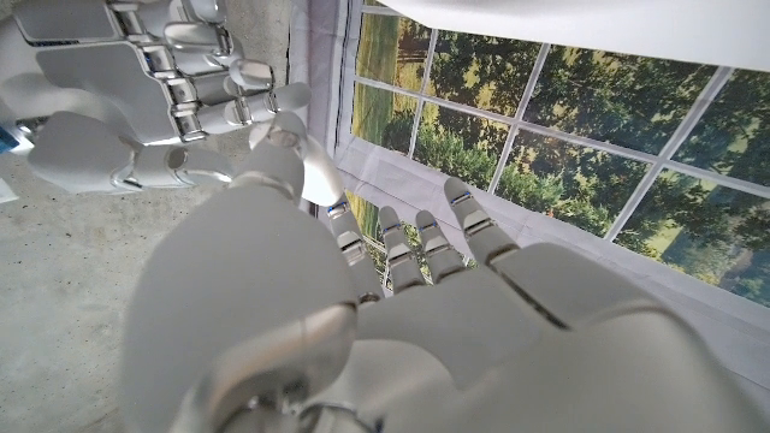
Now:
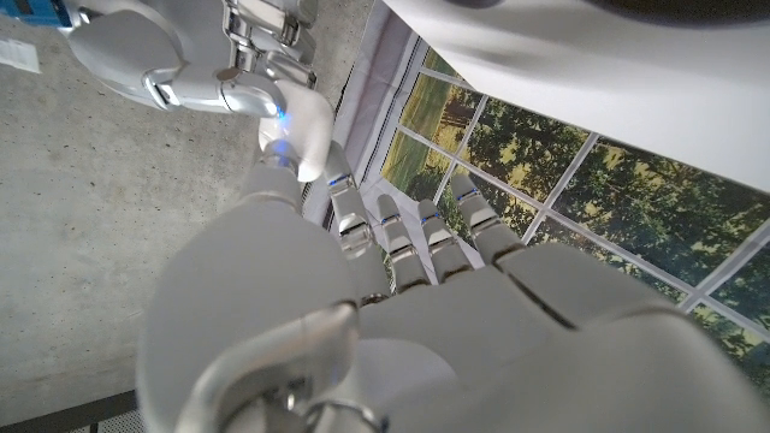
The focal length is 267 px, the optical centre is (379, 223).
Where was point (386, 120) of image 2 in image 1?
[342, 76]
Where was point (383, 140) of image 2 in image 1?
[344, 97]
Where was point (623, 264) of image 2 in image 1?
[594, 153]
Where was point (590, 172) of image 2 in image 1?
[552, 74]
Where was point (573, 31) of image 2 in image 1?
out of view
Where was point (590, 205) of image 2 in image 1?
[556, 106]
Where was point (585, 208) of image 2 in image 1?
[553, 111]
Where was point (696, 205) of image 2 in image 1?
[650, 78]
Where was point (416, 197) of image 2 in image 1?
[393, 147]
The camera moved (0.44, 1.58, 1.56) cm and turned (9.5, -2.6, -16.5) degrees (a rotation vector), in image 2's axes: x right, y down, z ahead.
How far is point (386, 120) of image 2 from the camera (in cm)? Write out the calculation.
In image 1: (342, 76)
Lens distortion: small, but non-square pixels can throw off triangulation
Depth: about 71.0 cm
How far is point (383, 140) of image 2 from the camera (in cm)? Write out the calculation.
In image 1: (344, 97)
Lens distortion: small, but non-square pixels can throw off triangulation
Depth: about 71.8 cm
